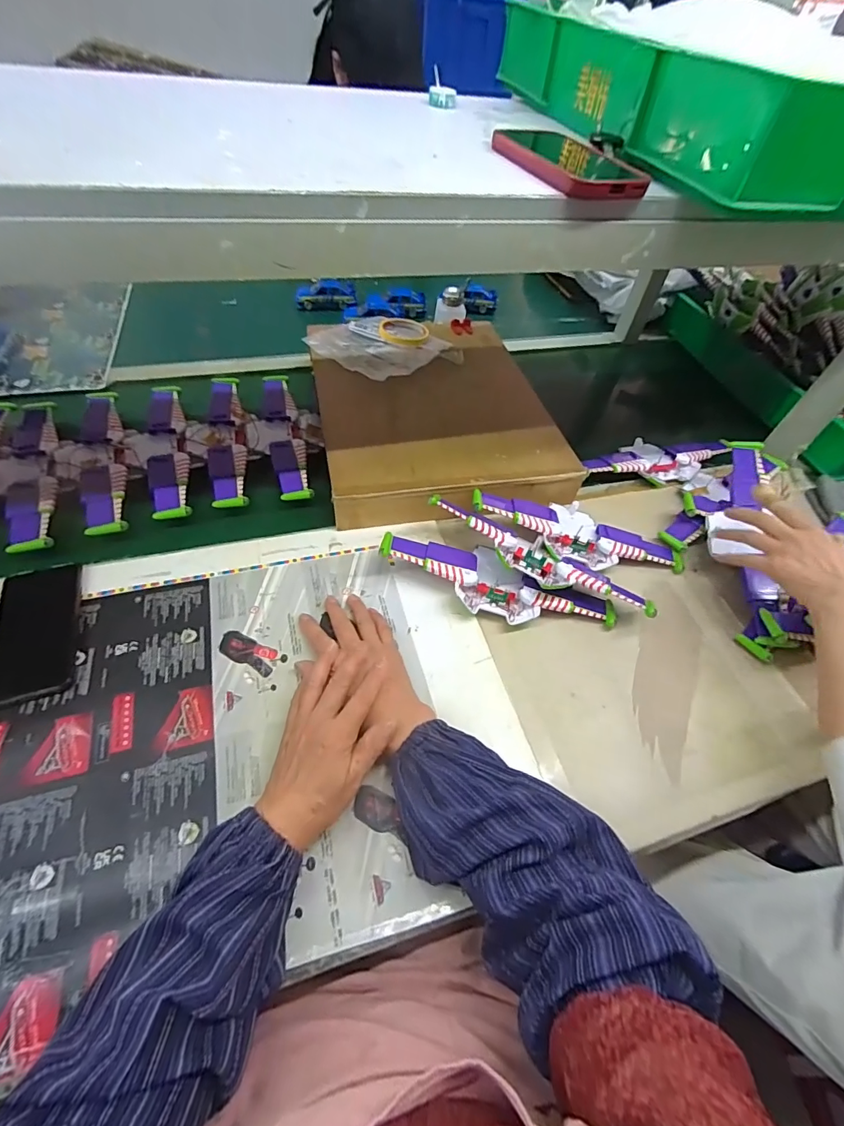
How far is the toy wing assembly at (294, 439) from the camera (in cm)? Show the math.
Opposite edges: (280, 377), (302, 501)
Physical size ≈ 19.7 cm
Apparent size = √((302 − 280)² + (501 − 377)²) = 126 px
Focal length ≈ 450 px
Distance = focal length × physical size / apparent size = 450 × 19.7 / 126 = 70.4 cm
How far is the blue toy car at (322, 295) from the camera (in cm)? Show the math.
Opposite edges: (295, 295), (356, 295)
Physical size ≈ 13.2 cm
Apparent size = 356 − 295 = 61 px
Distance = focal length × physical size / apparent size = 450 × 13.2 / 61 = 97.4 cm
